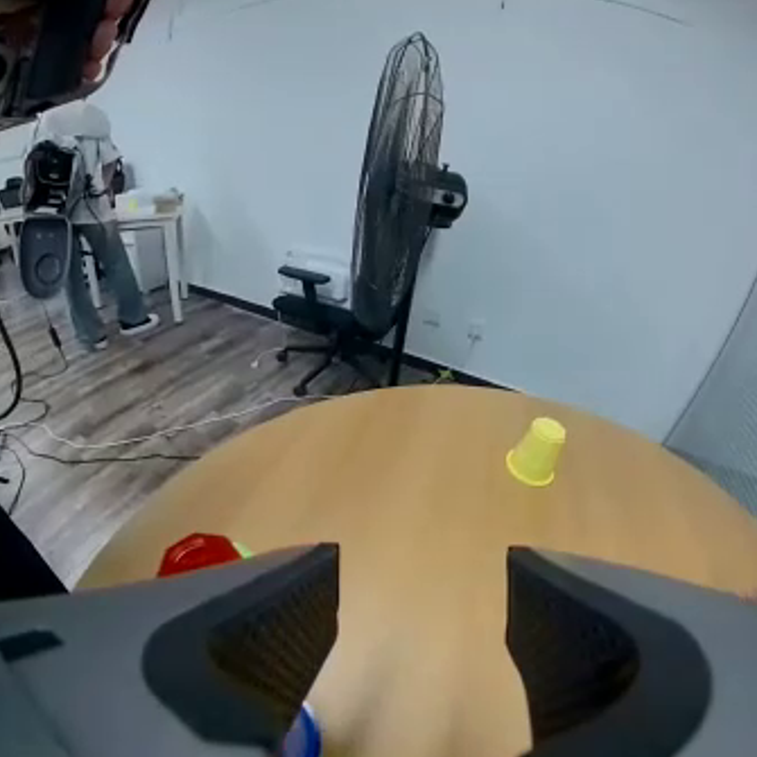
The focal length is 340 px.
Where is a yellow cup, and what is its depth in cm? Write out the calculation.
Pixel: (536, 453)
Edges: (525, 484), (546, 417)
Apparent size = sqrt((546 - 525)^2 + (484 - 417)^2) = 70 px
Physical size: about 9.8 cm
Distance from the camera = focal length * physical size / apparent size = 340 * 9.8 / 70 = 47.6 cm
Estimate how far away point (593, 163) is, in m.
1.273
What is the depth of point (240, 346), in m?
2.023
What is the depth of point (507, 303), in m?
1.772
